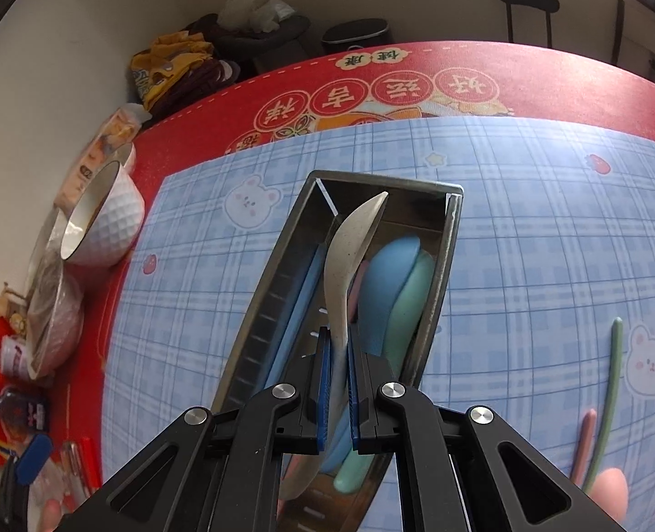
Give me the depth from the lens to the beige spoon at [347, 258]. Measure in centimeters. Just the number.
11.2
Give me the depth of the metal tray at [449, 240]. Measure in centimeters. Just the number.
12.7
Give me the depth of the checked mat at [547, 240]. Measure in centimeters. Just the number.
14.4
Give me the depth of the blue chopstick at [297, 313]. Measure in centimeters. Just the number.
17.7
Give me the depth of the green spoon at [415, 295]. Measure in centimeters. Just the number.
13.8
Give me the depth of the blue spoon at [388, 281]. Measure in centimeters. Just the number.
14.1
